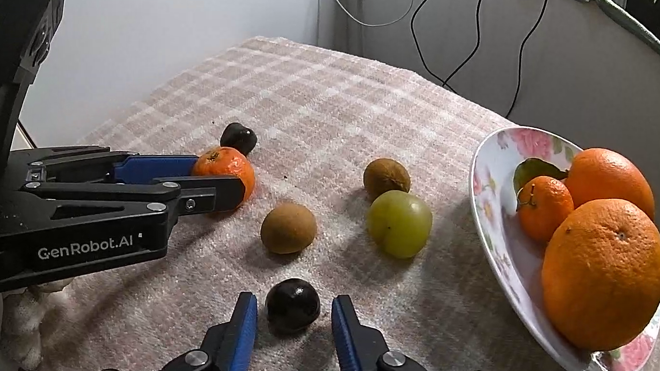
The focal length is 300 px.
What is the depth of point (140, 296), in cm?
14.4
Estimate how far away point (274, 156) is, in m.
0.204
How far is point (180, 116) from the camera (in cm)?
25.2
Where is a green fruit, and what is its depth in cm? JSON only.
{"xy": [399, 220], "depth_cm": 13.2}
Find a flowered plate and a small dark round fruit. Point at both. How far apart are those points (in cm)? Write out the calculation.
Flowered plate: pixel (514, 259), depth ≈ 12.6 cm
Small dark round fruit: pixel (292, 302), depth ≈ 11.7 cm
Difference in the image plane ≈ 12.1 cm
Depth difference = 12.6 − 11.7 = 0.9 cm
Distance = √(difference in the image plane² + depth difference²) = √(12.1² + 0.9²) = 12.1 cm
